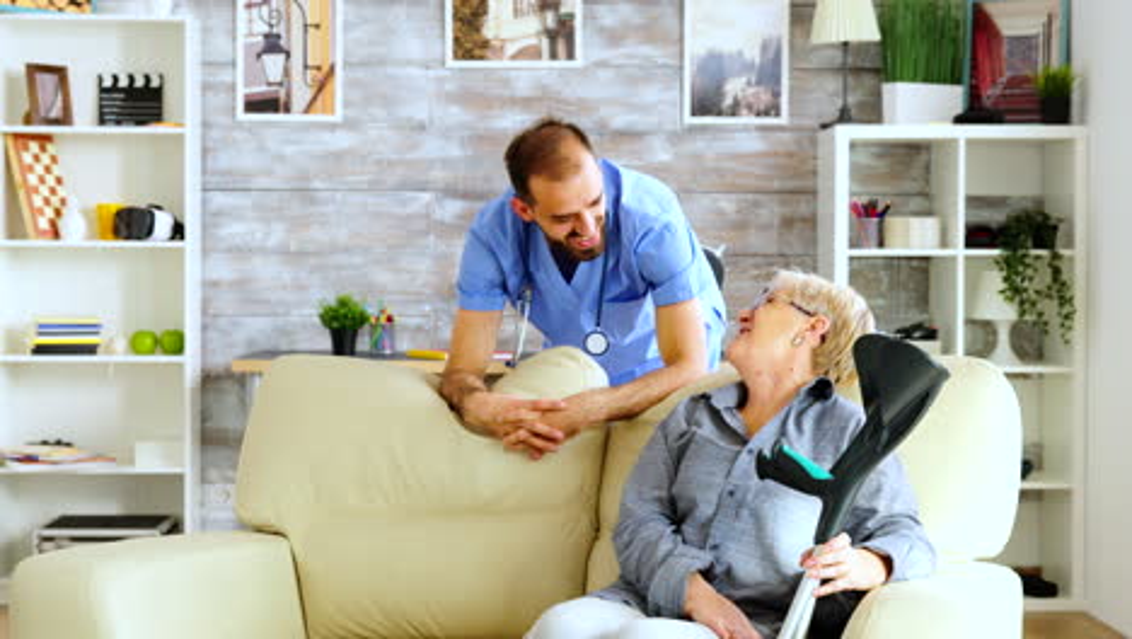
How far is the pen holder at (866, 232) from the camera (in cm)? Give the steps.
Edges: (849, 232), (882, 232)
Actual span ≈ 10.6 cm
Span in pixels = 882 - 849 = 33 px
Focal length ≈ 1570 px
Depth = focal length × actual span / span in pixels = 1570 × 10.6 / 33 = 504.3 cm
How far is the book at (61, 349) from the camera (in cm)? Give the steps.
Edges: (31, 349), (98, 349)
Actual span ≈ 21.5 cm
Span in pixels = 98 - 31 = 67 px
Depth = focal length × actual span / span in pixels = 1570 × 21.5 / 67 = 503.8 cm
